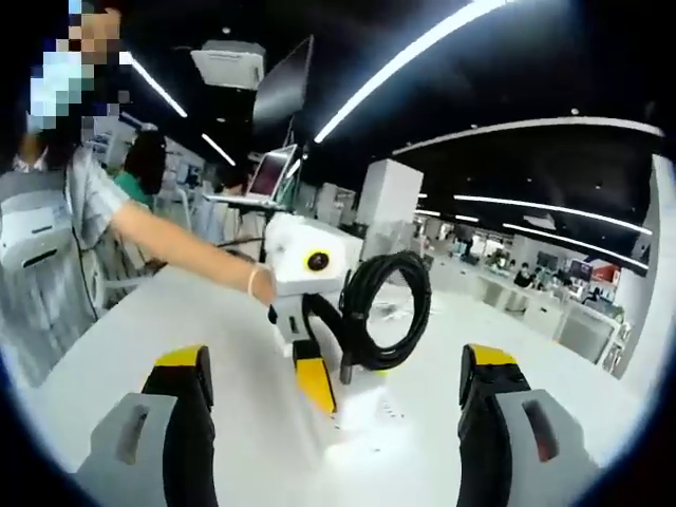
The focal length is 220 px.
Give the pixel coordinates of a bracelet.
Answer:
(250, 279)

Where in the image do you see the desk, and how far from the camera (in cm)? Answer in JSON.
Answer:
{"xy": [158, 338], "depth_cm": 20.6}

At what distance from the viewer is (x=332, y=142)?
4795 millimetres

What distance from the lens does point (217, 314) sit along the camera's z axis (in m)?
0.319

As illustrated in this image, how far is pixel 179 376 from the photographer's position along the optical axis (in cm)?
6.3

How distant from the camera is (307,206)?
5568 mm

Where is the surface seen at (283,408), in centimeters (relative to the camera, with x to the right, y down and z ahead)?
(-5.4, 15.9, 18.4)

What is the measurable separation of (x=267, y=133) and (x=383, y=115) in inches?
118.03

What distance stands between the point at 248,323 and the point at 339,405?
23.7 cm

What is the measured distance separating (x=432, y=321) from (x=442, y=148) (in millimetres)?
3961

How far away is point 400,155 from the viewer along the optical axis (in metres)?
4.439

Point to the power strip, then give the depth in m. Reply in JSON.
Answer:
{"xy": [354, 407], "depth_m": 0.138}

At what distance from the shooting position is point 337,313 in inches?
9.09

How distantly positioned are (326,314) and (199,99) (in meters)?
4.597

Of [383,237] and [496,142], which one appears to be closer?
[496,142]

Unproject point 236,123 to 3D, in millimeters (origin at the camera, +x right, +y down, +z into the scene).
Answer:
(-2182, -2829, 3930)

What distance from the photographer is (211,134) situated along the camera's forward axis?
4.545 meters

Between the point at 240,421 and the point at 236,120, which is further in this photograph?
the point at 236,120

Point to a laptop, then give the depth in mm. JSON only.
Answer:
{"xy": [264, 174], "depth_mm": 928}

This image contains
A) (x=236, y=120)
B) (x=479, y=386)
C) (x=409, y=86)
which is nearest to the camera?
(x=479, y=386)

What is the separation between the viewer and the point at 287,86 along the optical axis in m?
0.669
